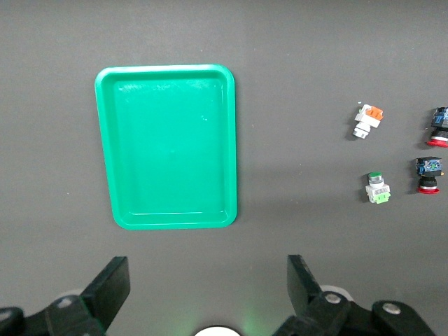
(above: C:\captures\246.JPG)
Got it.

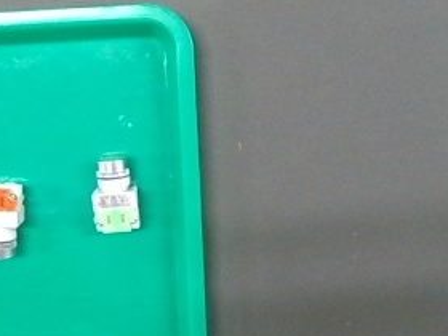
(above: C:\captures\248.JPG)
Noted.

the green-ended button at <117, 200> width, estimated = 3.6 cm
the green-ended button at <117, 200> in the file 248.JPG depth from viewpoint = 52.1 cm
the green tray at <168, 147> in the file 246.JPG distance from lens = 56.6 cm
